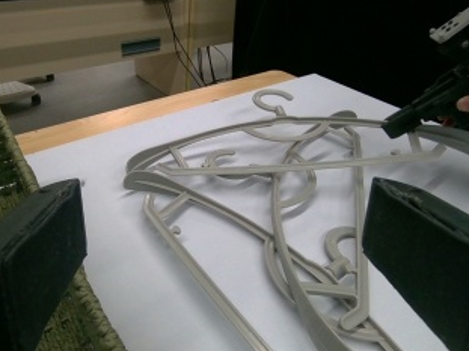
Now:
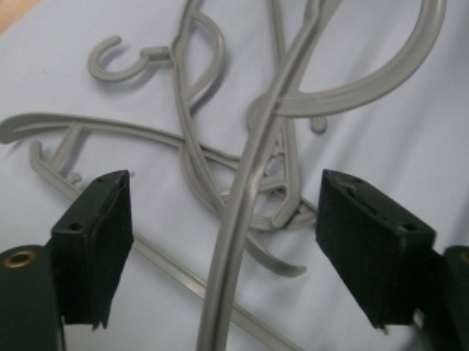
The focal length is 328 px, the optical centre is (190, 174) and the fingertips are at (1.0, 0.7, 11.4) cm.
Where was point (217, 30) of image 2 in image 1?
[311, 170]
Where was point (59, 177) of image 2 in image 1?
[164, 224]
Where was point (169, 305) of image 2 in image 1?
out of view
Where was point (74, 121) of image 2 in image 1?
[185, 192]
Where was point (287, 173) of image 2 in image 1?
[358, 288]
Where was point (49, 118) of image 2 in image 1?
[166, 182]
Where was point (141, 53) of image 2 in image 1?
[249, 165]
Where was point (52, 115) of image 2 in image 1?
[169, 180]
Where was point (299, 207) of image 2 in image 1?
[364, 322]
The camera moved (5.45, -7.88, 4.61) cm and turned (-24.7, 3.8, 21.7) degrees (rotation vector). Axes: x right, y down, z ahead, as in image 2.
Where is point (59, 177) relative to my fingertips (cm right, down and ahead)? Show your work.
Match in image 1: (164, 224)
Lens distortion: small
With the camera's turn undone = (164, 224) rotated by (24.7, -3.8, -21.7) degrees = (135, 94)
Disparity in y = 94 − 177 = -83 px
Pixels from centre = 94 − 174 = -80 px
Depth = (focal length × move down − pixels from centre × move ahead) / disparity = (328 × (-7.88) − (-80) × 4.61) / (-83) = (-2584.64 − (-368.8)) / (-83) = -2215.84 / (-83) = 26.7 cm
Right of the camera = (x − centre x) × depth / focal length = (59 − 190) × 26.7 / 328 = -10.7 cm
Down from the camera = (y − centre y) × depth / focal length = (177 − 174) × 26.7 / 328 = 0.2 cm
Offset = (right, down, depth) − fingertips = (-10.7, 0.2, 26.7) − (1.0, 0.7, 11.4) = (-11.7, -0.5, 15.3) cm
Between the fingers? no
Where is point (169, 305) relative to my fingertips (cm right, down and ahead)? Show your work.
Match in image 1: out of view, so can't triangulate
Depth ≈ 22.7 cm
Right of the camera = (x − centre x) × depth / focal length = (169 − 190) × 22.7 / 328 = -1.5 cm
Down from the camera = (y − centre y) × depth / focal length = (305 − 174) × 22.7 / 328 = 9.1 cm
Offset = (right, down, depth) − fingertips = (-1.5, 9.1, 22.7) − (1.0, 0.7, 11.4) = (-2.5, 8.4, 11.3) cm
Between the fingers? no
